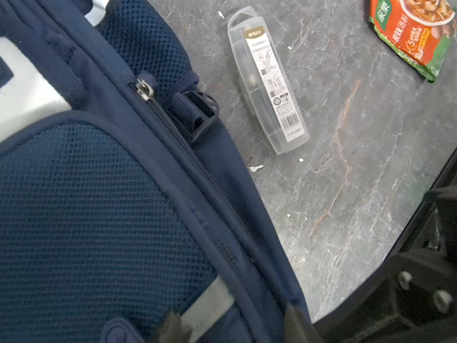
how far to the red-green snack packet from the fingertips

16.9 inches

